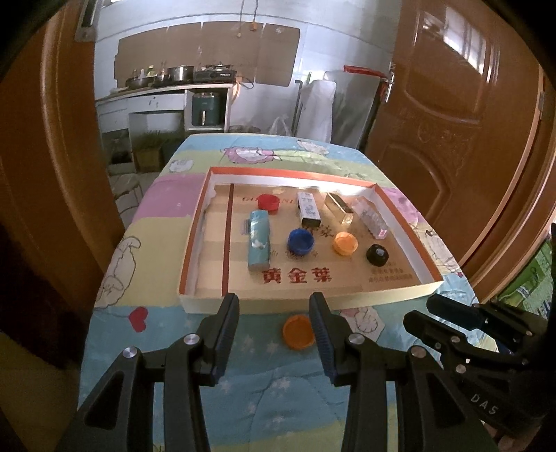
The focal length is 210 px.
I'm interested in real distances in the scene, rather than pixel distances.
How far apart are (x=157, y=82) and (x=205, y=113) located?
0.49 meters

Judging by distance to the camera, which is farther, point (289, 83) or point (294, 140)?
point (289, 83)

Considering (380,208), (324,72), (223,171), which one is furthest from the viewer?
(324,72)

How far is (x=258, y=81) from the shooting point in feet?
5.08

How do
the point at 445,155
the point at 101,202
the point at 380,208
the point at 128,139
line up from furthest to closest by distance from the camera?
the point at 128,139 → the point at 445,155 → the point at 380,208 → the point at 101,202

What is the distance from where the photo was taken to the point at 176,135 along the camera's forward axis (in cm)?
153.5

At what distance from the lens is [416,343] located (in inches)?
6.91

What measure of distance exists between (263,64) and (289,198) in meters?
1.92

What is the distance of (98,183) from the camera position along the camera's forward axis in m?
0.17

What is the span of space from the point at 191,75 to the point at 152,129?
0.62 metres

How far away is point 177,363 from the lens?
61 millimetres

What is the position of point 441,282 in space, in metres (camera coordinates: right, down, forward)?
(0.208, 0.049, 0.205)

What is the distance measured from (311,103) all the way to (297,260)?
137.3 cm

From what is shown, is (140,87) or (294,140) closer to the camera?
(294,140)

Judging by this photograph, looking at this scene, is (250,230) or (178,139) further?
(178,139)

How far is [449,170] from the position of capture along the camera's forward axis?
503 millimetres

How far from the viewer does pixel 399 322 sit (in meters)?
0.19

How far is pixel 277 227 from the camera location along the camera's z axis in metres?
0.27

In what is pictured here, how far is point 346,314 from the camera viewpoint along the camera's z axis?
196 mm

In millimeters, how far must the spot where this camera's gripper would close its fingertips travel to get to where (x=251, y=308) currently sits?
52

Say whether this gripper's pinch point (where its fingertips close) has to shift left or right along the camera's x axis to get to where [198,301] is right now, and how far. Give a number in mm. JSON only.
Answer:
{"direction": "left", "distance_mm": 61}

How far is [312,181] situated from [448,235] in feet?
1.76

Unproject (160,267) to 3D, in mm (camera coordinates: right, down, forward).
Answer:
(-122, 26, 201)

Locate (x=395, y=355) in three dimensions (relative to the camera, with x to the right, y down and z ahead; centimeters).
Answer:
(4.9, 4.6, 6.9)

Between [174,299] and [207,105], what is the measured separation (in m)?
1.67

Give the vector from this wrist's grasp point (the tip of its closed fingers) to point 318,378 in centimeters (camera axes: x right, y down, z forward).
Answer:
(3.6, 7.9, 2.0)

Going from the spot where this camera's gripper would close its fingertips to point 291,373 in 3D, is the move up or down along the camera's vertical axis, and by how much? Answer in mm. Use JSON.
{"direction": "down", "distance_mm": 72}
